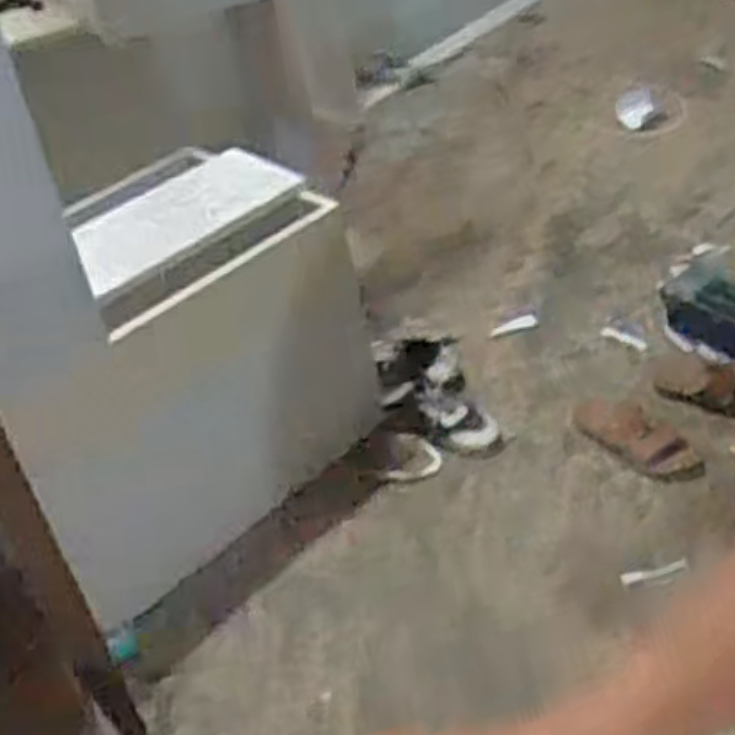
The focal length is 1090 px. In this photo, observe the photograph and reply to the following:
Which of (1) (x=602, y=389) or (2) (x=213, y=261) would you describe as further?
(1) (x=602, y=389)

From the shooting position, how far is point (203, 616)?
5.876 feet

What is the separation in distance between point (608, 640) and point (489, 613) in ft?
0.606

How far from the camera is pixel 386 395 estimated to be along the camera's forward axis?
6.838 feet

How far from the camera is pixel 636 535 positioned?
1.765 meters

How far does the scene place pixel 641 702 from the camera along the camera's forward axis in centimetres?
43.1

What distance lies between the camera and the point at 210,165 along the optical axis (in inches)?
75.78

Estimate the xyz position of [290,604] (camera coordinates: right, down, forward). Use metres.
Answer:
(-0.121, 0.383, 1.808)

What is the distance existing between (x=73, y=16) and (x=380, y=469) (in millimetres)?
1186

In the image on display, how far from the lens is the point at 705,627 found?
430 millimetres

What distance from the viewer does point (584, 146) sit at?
9.279 ft

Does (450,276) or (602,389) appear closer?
(602,389)

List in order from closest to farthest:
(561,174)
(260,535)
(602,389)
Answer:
(260,535) → (602,389) → (561,174)

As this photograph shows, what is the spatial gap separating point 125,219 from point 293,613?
0.713 m

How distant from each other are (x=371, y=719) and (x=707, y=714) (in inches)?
46.67

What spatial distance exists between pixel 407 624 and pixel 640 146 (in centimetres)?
165.9

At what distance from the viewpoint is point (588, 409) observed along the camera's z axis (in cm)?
203.7

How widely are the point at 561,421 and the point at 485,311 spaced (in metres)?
0.387

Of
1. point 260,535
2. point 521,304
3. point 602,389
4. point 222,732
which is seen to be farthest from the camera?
point 521,304

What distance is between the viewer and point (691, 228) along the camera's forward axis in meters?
2.526

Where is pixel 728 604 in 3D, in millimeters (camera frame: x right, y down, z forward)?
(146, 96, 430)

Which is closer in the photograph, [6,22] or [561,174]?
[6,22]

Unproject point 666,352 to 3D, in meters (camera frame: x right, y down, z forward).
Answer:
(0.600, -0.029, 2.131)
